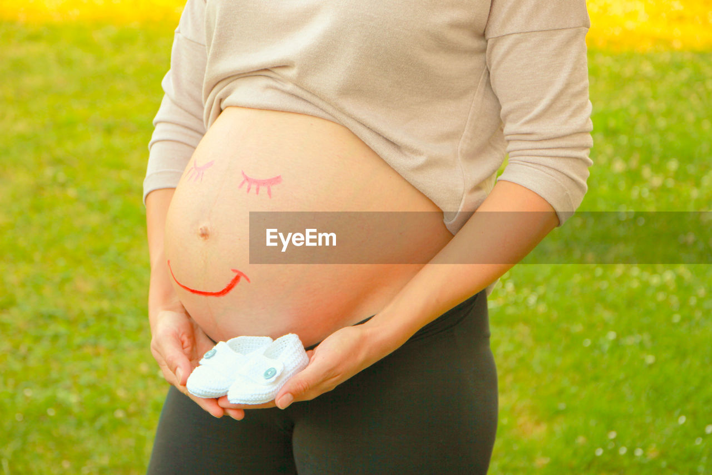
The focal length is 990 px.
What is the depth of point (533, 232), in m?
0.964
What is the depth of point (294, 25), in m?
0.982
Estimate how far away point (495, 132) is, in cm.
102.9
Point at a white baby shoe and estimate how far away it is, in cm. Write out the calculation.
Location: (223, 365)
Edge pixels: (190, 392), (268, 337)
Size in the image = √((268 - 190)² + (392 - 337)²) = 95 px
Real size ≈ 9.0 cm
Depth = focal length × real size / size in the image = 990 × 9.0 / 95 = 93.8 cm
